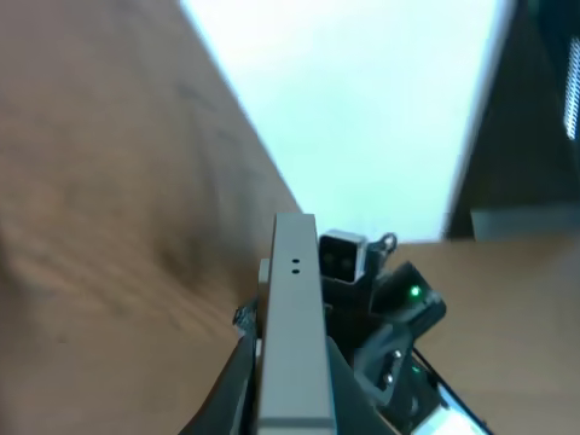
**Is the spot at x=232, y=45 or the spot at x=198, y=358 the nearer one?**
the spot at x=198, y=358

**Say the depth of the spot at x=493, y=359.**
97 centimetres

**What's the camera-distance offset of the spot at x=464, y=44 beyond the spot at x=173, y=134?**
8 centimetres

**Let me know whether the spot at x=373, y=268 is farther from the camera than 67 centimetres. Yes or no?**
no

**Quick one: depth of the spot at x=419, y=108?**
61 centimetres

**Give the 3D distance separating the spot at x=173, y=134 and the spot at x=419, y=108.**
39 centimetres

